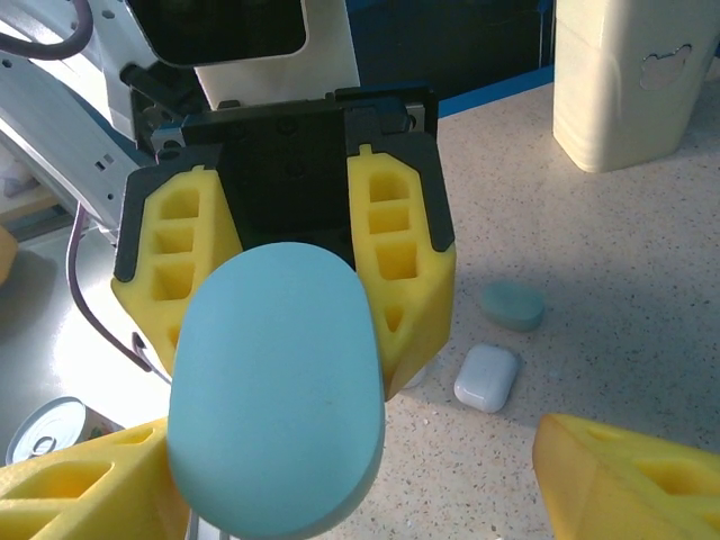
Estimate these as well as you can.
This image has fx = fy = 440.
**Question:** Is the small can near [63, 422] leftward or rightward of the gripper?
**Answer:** left

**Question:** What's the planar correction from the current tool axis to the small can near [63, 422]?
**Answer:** 0.278 m left; 0.228 m down

